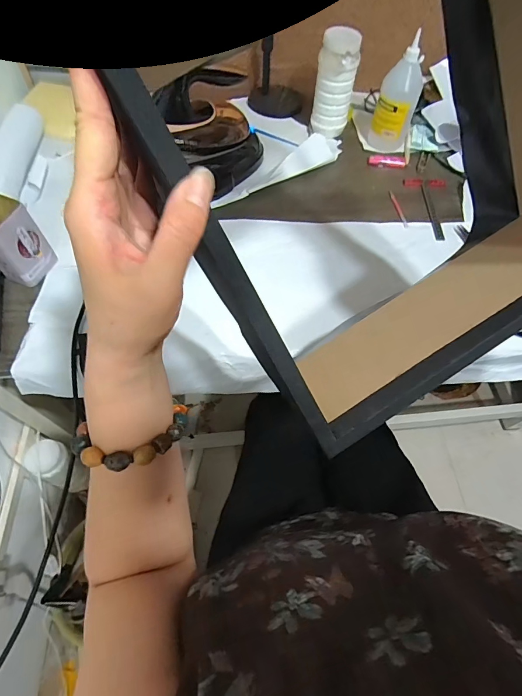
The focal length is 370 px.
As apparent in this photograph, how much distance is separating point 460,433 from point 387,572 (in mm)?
1082

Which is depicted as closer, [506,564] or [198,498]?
[506,564]

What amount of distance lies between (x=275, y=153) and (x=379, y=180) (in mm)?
220

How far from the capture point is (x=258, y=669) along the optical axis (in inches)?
7.78

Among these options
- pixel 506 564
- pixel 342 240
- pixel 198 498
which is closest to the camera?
pixel 506 564

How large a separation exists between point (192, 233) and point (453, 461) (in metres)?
1.208

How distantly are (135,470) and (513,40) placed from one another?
47.2 centimetres

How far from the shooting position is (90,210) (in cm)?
17.6

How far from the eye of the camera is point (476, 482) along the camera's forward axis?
1.103 metres

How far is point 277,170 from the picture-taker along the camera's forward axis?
2.420ft

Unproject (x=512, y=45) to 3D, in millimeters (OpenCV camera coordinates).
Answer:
(217, -261, 317)

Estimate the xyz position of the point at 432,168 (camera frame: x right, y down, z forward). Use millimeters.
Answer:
(357, -374, 765)

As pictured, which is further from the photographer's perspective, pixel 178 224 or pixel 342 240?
pixel 342 240

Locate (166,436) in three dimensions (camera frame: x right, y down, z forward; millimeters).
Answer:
(-67, 63, 262)

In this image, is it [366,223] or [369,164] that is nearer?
[366,223]

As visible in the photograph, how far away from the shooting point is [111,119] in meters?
0.175

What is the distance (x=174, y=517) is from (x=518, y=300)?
336mm

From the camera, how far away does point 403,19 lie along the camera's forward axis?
0.771 meters

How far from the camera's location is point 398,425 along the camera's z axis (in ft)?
3.775

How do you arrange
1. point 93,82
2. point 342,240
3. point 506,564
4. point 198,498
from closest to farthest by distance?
point 93,82
point 506,564
point 342,240
point 198,498

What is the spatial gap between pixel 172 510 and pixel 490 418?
115.7cm

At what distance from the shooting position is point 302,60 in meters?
0.849

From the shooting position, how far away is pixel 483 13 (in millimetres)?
325
